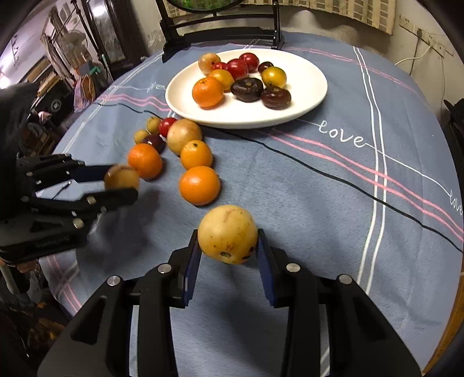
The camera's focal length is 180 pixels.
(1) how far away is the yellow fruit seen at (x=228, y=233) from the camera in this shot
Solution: 9.7 cm
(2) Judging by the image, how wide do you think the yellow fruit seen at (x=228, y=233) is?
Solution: 3.7 cm
